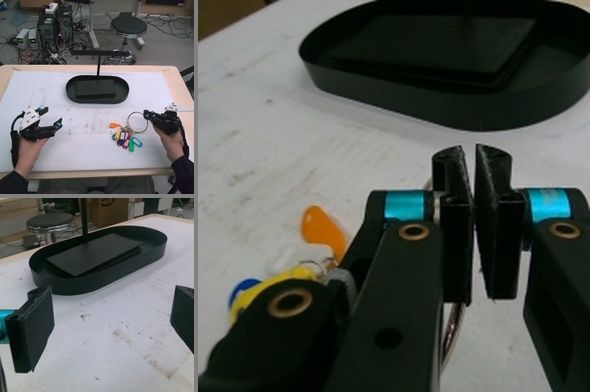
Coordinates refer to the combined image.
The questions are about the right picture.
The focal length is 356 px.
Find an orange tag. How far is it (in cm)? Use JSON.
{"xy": [321, 227], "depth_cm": 20.6}
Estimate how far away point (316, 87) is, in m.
0.354
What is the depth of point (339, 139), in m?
0.281
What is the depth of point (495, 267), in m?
0.092
